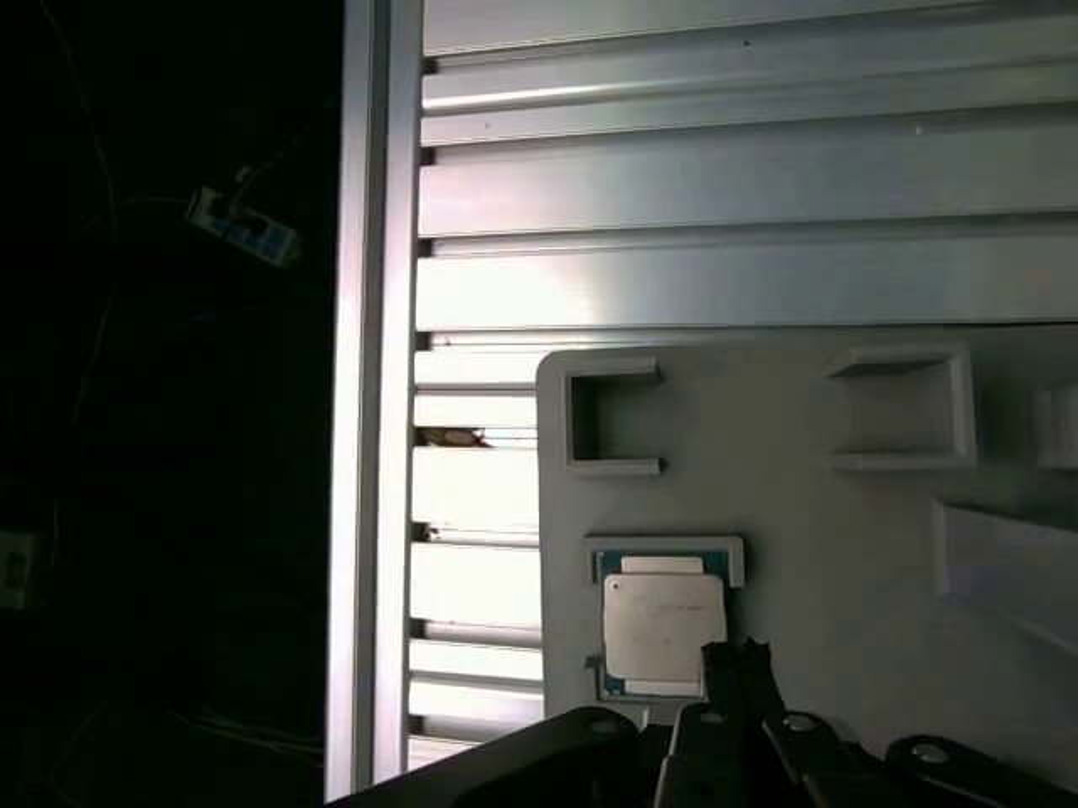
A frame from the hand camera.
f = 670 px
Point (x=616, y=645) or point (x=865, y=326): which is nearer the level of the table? point (x=865, y=326)
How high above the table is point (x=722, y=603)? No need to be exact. 0.02 m
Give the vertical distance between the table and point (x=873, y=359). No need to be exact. 0.03 m
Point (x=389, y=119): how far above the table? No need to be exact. 0.00 m
